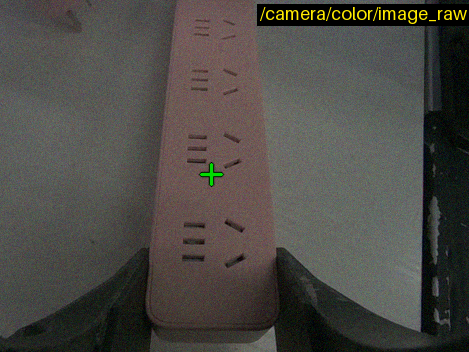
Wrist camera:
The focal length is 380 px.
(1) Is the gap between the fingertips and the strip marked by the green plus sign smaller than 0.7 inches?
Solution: no
